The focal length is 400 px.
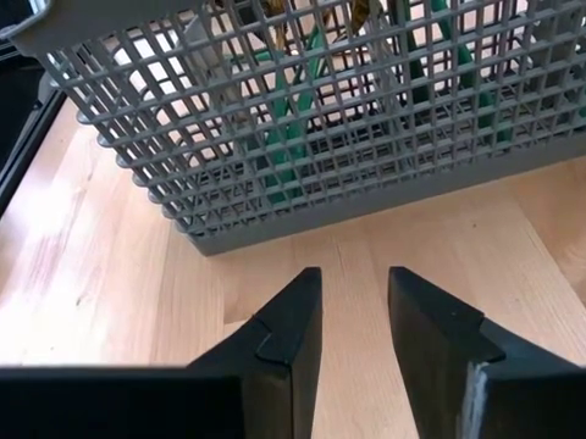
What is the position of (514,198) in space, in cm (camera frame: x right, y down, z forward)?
(13.4, -1.3, 23.1)

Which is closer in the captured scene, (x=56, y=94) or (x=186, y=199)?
(x=186, y=199)

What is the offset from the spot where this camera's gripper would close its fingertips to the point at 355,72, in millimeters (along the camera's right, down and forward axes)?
(12, -88, 78)

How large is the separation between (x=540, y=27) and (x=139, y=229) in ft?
0.969

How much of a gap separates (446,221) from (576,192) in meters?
0.076

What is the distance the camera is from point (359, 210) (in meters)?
0.257

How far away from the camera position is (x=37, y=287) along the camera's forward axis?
318 millimetres

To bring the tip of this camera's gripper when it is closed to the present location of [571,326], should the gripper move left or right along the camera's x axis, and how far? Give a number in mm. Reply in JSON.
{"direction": "right", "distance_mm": 113}

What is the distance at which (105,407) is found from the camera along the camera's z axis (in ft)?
0.120

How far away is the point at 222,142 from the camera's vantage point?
210mm

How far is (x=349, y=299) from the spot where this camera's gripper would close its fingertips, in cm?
12.0

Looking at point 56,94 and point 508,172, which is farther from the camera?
point 56,94

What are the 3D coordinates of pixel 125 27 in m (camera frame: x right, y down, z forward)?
(-0.066, -0.076, 0.161)

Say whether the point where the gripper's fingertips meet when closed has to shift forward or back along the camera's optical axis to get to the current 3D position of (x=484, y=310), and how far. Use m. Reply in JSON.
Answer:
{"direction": "forward", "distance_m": 0.087}

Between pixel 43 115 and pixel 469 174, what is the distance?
0.531 metres

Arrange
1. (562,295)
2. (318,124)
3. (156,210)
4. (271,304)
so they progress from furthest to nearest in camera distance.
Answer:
1. (156,210)
2. (318,124)
3. (562,295)
4. (271,304)

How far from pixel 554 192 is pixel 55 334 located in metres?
0.334

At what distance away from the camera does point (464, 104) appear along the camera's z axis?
21.0 cm

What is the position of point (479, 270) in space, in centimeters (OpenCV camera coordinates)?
(10.1, 2.8, 21.0)

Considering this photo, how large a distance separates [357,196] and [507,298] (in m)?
0.103

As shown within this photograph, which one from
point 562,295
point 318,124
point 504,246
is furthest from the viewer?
point 318,124

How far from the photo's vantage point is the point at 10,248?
0.364 m

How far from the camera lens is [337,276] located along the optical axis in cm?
23.7

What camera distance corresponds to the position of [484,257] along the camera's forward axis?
213 millimetres

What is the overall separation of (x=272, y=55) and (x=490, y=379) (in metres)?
0.161

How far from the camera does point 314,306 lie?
79mm

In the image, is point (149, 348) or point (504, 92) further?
point (149, 348)
